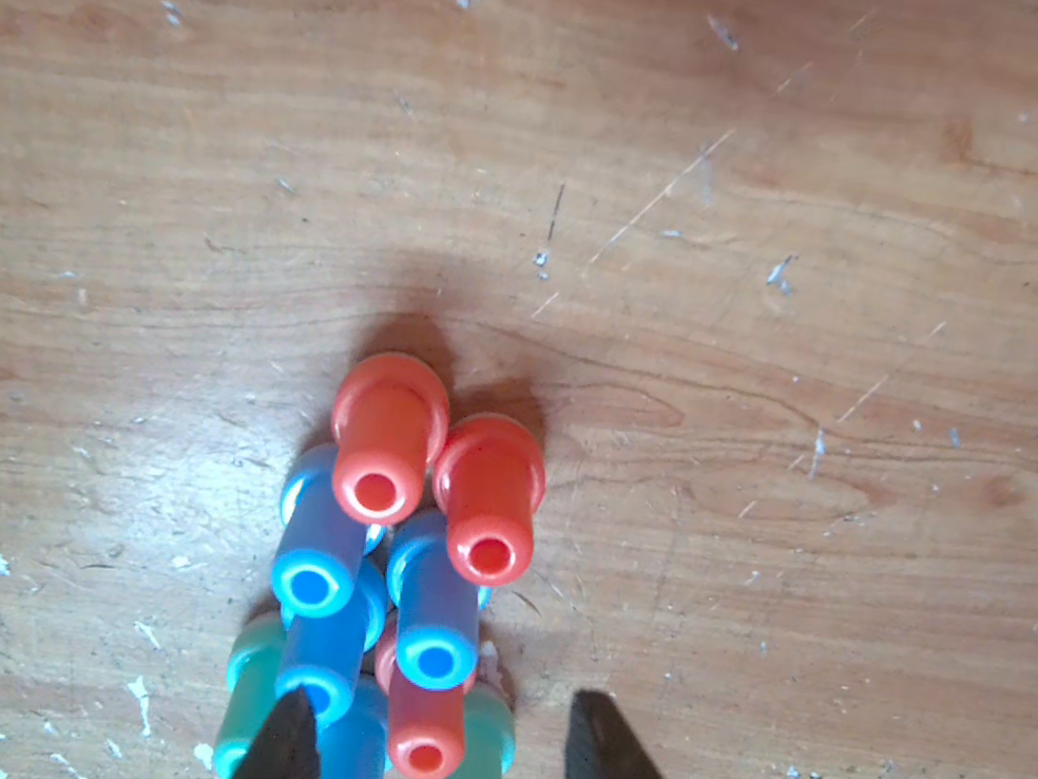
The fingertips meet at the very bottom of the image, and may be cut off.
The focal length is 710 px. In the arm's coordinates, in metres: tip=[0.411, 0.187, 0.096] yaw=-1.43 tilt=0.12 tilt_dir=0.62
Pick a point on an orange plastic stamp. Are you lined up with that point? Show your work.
Orange plastic stamp: at (491, 464)
Where the gripper would land: (464, 501)
Gap right in the image ≈ 0.005 m
Gap up in the image ≈ 0.002 m
Image right, in the arm's axes = (cos(yaw), sin(yaw)) = (cos(-1.43), sin(-1.43)) = (0.140, -0.990)
Image up, in the arm's axes = (-sin(yaw), cos(yaw)) = (0.990, 0.140)
Move = gap right × image right + gap up × image up = 0.005 × (0.140, -0.990) + 0.002 × (0.990, 0.140) = (0.003, -0.005) m
Target = tip + move = (0.411, 0.187) + (0.003, -0.005) = (0.414, 0.182) m
Distance to move = √(0.003² + (-0.005)²) = 0.006 m
Lined up (within 0.02 m)? 0.006 < 0.02, so yes
